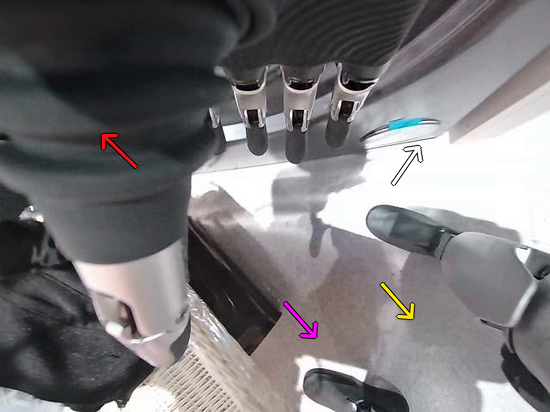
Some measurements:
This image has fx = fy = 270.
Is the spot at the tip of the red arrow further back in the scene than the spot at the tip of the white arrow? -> Nope
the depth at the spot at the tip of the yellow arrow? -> Seen from the camera, the spot at the tip of the yellow arrow lies at a depth of 0.497 m.
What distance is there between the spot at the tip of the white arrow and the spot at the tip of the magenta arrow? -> The real-world distance between the spot at the tip of the white arrow and the spot at the tip of the magenta arrow is approximately 0.416 m.
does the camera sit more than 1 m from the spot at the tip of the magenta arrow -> Nope
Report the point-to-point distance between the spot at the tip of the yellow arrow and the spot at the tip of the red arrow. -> The spot at the tip of the yellow arrow and the spot at the tip of the red arrow are 0.574 m apart.
